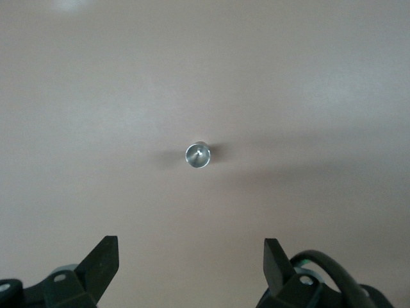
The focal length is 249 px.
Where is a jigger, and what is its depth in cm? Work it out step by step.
Pixel: (197, 154)
Endpoints: (197, 142), (197, 168)
Size in pixels = 168 - 142 = 26 px
Real size ≈ 5.1 cm
Depth = focal length · real size / size in pixels = 249 · 5.1 / 26 = 48.8 cm
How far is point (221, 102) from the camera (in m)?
0.59
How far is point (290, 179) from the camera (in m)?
0.61
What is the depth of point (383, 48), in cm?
56.9
